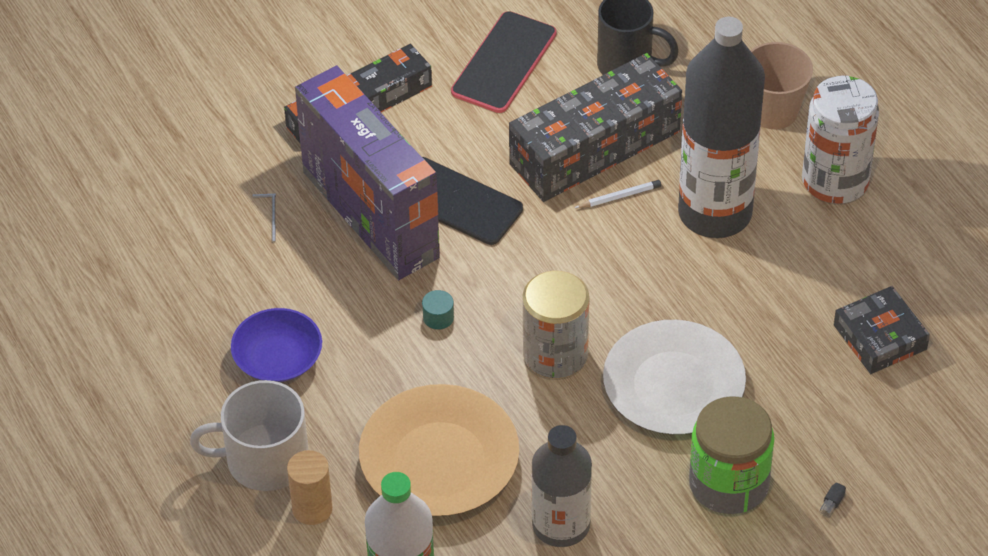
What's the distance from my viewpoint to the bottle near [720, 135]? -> 10.4 ft
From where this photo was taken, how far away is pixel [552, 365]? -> 10.3 ft
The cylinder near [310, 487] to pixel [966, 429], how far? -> 2.4 ft
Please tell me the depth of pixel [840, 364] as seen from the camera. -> 10.4 ft
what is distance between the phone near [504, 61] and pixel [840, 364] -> 2.0 ft
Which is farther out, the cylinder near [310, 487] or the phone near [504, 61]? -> the phone
